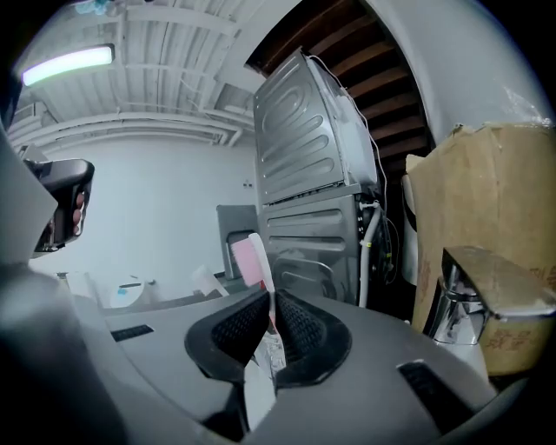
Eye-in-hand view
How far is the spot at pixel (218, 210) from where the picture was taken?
Around 1.79 m
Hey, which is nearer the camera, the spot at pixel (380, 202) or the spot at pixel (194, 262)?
The spot at pixel (380, 202)
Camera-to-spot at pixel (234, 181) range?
Around 2.12 m
